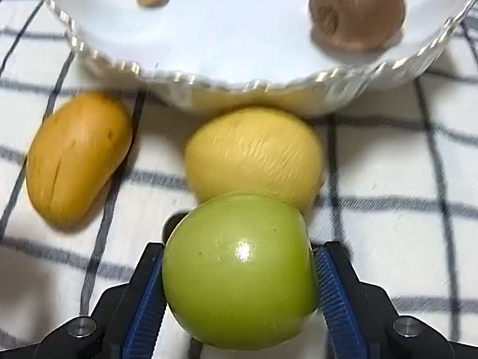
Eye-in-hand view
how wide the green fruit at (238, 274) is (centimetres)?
about 4.0 cm
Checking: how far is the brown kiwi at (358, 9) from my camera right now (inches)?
about 8.2 in
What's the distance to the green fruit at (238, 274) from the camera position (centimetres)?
about 9.3 cm
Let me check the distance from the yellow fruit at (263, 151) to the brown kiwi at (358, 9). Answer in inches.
about 4.4 in
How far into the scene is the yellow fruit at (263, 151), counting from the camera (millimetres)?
about 156 mm
